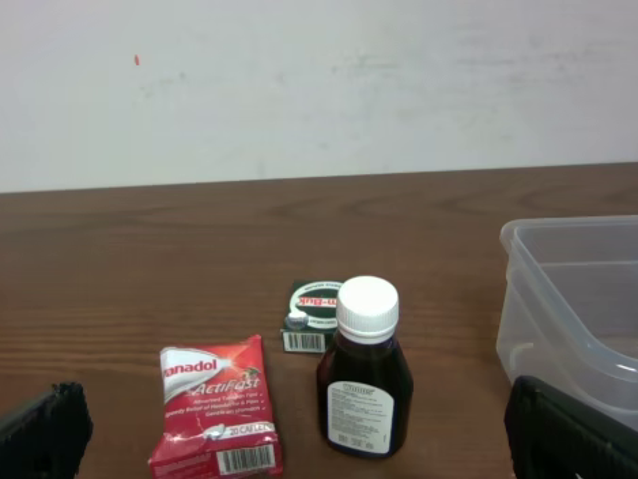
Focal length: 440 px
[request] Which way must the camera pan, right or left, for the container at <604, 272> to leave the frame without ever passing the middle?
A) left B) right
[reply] A)
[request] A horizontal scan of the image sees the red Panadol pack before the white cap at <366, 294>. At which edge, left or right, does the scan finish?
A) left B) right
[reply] B)
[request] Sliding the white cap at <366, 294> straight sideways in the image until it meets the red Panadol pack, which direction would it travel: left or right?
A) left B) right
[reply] A)
